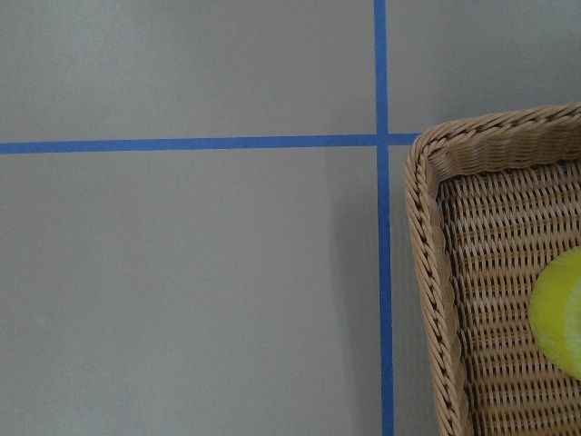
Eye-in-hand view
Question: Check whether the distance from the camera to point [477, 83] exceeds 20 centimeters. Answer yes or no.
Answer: yes

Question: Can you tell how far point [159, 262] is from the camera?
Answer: I'd say 37.5 centimeters.

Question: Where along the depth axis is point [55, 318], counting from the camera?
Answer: About 38.0 centimeters.

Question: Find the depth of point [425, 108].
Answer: It's roughly 36.5 centimeters from the lens.

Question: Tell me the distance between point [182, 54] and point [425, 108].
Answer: Roughly 22.2 centimeters.

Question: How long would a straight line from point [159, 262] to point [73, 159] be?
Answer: Roughly 12.4 centimeters.

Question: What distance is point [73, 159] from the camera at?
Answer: Roughly 38.4 centimeters from the viewpoint.

